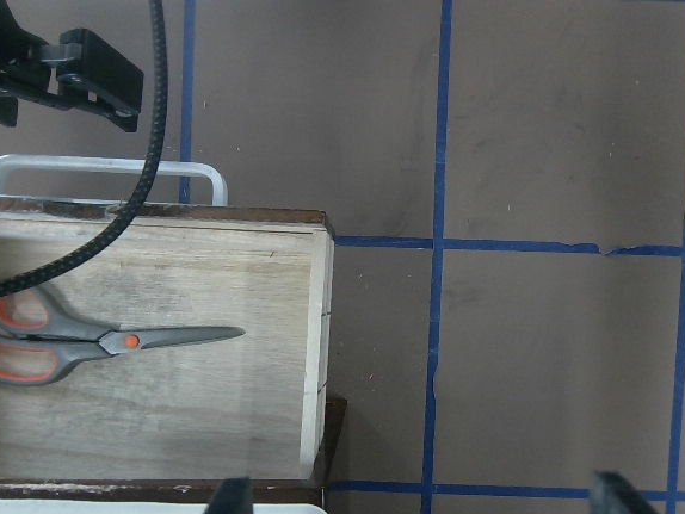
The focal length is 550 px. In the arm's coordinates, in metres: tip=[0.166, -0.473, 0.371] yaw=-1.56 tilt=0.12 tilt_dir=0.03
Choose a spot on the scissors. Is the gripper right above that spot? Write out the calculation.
Scissors: pixel (48, 342)
Spot straight below the gripper: (393, 354)
Error right in the picture ≈ -0.254 m
Error up in the picture ≈ 0.028 m
Picture right, in the arm's axes = (cos(yaw), sin(yaw)) = (cos(-1.56), sin(-1.56)) = (0.011, -1.000)
Picture up, in the arm's axes = (-sin(yaw), cos(yaw)) = (1.000, 0.011)
Move = error right × picture right + error up × picture up = -0.254 × (0.011, -1.000) + 0.028 × (1.000, 0.011) = (0.025, 0.254) m
New position = tip + move = (0.166, -0.473) + (0.025, 0.254) = (0.191, -0.219) m
Distance to move = √(0.025² + 0.254²) = 0.255 m
Lined up (within 0.02 m)? 0.255 ≥ 0.02, so no
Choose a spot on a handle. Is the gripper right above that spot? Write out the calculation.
Handle: pixel (22, 363)
Spot straight below the gripper: (393, 354)
Error right in the picture ≈ -0.276 m
Error up in the picture ≈ 0.013 m
Picture right, in the arm's axes = (cos(yaw), sin(yaw)) = (cos(-1.56), sin(-1.56)) = (0.011, -1.000)
Picture up, in the arm's axes = (-sin(yaw), cos(yaw)) = (1.000, 0.011)
Move = error right × picture right + error up × picture up = -0.276 × (0.011, -1.000) + 0.013 × (1.000, 0.011) = (0.010, 0.276) m
New position = tip + move = (0.166, -0.473) + (0.010, 0.276) = (0.176, -0.197) m
Distance to move = √(0.010² + 0.276²) = 0.276 m
Lined up (within 0.02 m)? 0.276 ≥ 0.02, so no
